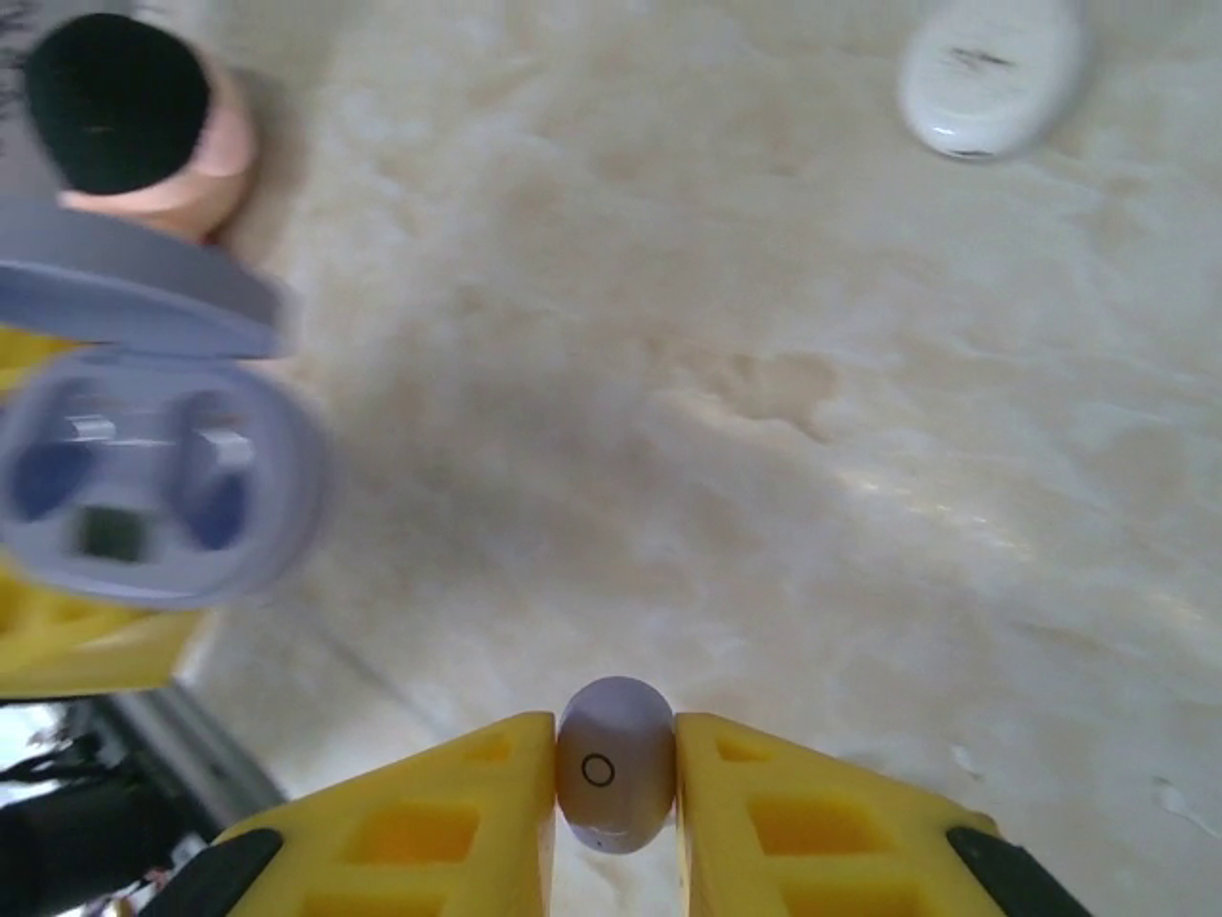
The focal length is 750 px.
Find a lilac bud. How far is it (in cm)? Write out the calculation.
Position in the image: (615, 763)
Edge pixels: (615, 677), (615, 853)
Span in the image = 853 - 677 = 176 px
Actual span ≈ 2.1 cm
Depth = focal length × actual span / span in the image = 750 × 2.1 / 176 = 8.9 cm
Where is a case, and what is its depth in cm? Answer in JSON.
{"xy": [144, 488], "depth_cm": 11.2}
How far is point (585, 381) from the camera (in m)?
0.299
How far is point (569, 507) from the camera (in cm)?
29.9
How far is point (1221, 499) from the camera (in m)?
0.196
